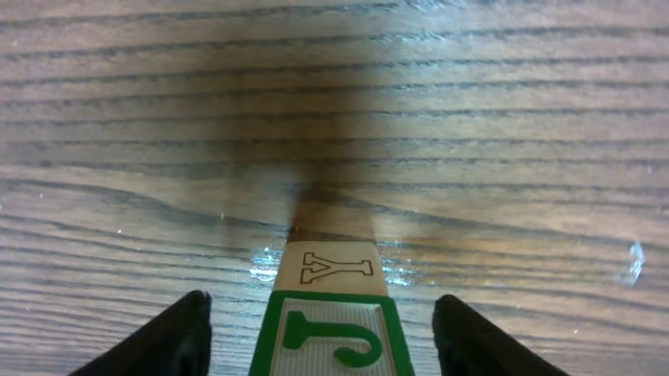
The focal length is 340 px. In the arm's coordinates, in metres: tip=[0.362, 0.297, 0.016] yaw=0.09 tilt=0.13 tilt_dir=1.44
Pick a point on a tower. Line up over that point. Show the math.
Tower: pixel (332, 271)
Spot straight below the gripper: (329, 271)
Gap right in the image ≈ 0.001 m
Gap up in the image ≈ 0.011 m
Image right, in the arm's axes = (cos(yaw), sin(yaw)) = (cos(0.09), sin(0.09)) = (0.996, 0.090)
Image up, in the arm's axes = (-sin(yaw), cos(yaw)) = (-0.090, 0.996)
Move = gap right × image right + gap up × image up = 0.001 × (0.996, 0.090) + 0.011 × (-0.090, 0.996) = (0.000, 0.011) m
Goal = tip + move = (0.362, 0.297) + (0.000, 0.011) = (0.362, 0.308) m
Length of the move = √(0.000² + 0.011²) = 0.011 m
Lined up before moving (within 0.02 m)? 0.011 < 0.02, so yes
